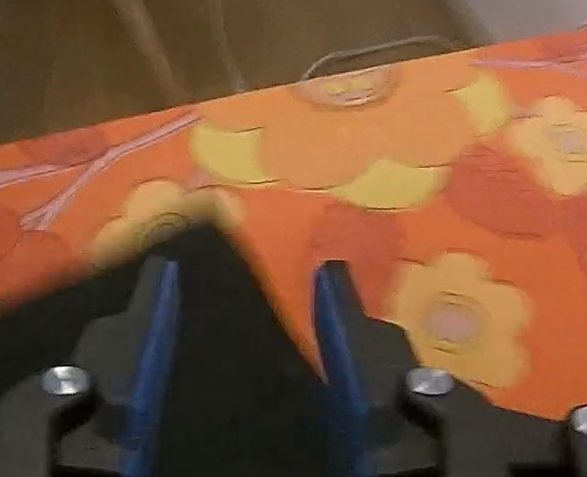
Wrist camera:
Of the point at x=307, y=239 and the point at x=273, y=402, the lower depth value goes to the point at x=273, y=402.
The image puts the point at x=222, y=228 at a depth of 23.7 cm.
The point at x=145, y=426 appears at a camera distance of 8.0 cm.
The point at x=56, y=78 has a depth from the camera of 83.5 cm.
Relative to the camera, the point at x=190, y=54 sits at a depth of 84.5 cm.
